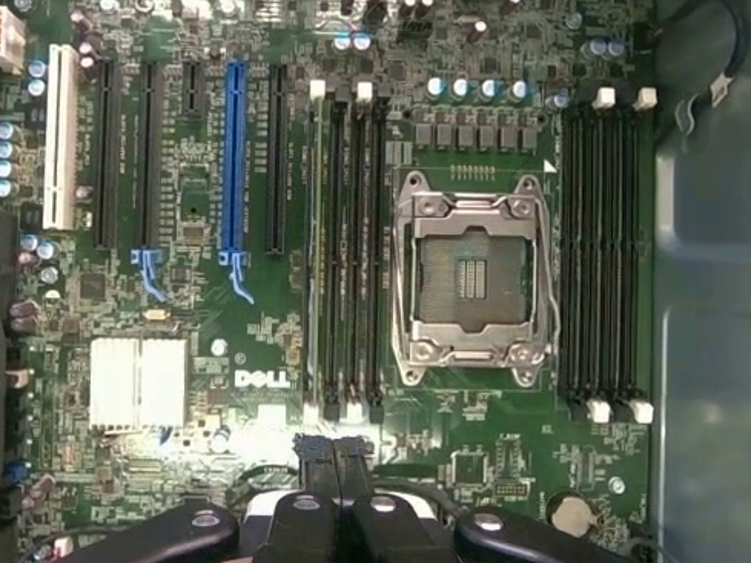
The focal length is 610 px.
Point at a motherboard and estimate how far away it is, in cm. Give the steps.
Position in the image: (341, 204)
Endpoints: (23, 244), (651, 252)
Apparent size = sqrt((651 - 23)**2 + (252 - 244)**2) = 628 px
Physical size ~ 30.8 cm
Depth = focal length * physical size / apparent size = 610 * 30.8 / 628 = 29.9 cm
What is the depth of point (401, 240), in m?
0.296
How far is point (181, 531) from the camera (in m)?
0.087
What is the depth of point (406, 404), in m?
0.297
